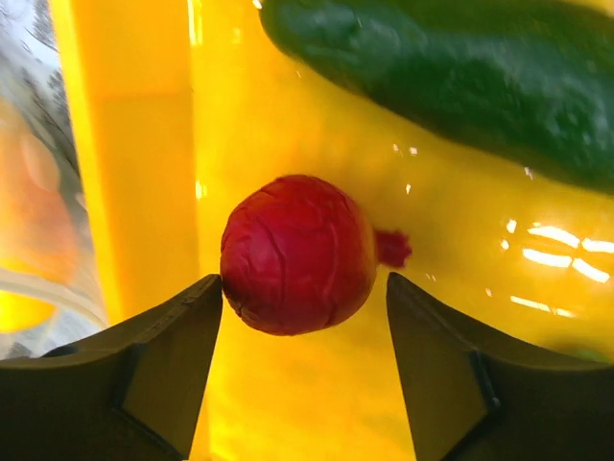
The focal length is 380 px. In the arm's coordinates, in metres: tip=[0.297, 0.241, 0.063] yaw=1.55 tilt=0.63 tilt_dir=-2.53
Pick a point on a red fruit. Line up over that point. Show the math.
Red fruit: pixel (303, 252)
Going straight down, the gripper lands at: (303, 283)
Error right in the picture ≈ 0.008 m
Error up in the picture ≈ 0.021 m
Picture right, in the arm's axes = (cos(yaw), sin(yaw)) = (cos(1.55), sin(1.55)) = (0.021, 1.000)
Picture up, in the arm's axes = (-sin(yaw), cos(yaw)) = (-1.000, 0.021)
Move = error right × picture right + error up × picture up = 0.008 × (0.021, 1.000) + 0.021 × (-1.000, 0.021) = (-0.021, 0.008) m
New position = tip + move = (0.297, 0.241) + (-0.021, 0.008) = (0.276, 0.249) m
Length of the move = √((-0.021)² + 0.008²) = 0.022 m
Lined up to begin with (within 0.02 m)? 0.022 ≥ 0.02, so no
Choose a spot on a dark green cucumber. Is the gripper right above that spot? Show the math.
Dark green cucumber: pixel (508, 77)
Going straight down, the gripper lands at: (303, 283)
Error right in the picture ≈ 0.060 m
Error up in the picture ≈ 0.075 m
Picture right, in the arm's axes = (cos(yaw), sin(yaw)) = (cos(1.55), sin(1.55)) = (0.021, 1.000)
Picture up, in the arm's axes = (-sin(yaw), cos(yaw)) = (-1.000, 0.021)
Move = error right × picture right + error up × picture up = 0.060 × (0.021, 1.000) + 0.075 × (-1.000, 0.021) = (-0.074, 0.062) m
New position = tip + move = (0.297, 0.241) + (-0.074, 0.062) = (0.223, 0.303) m
Length of the move = √((-0.074)² + 0.062²) = 0.097 m
Lined up (within 0.02 m)? 0.097 ≥ 0.02, so no
